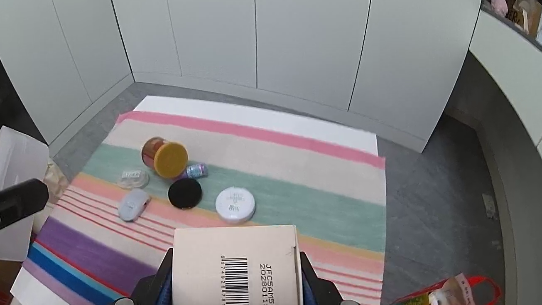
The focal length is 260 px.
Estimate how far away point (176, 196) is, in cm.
38.9
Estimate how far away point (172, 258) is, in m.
0.099
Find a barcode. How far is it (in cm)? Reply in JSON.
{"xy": [233, 269], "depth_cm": 9.2}
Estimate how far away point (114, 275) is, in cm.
32.1
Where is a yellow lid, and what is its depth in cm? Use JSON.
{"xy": [171, 158], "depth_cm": 37.9}
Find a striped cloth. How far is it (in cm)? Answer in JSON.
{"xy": [90, 257], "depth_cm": 33.8}
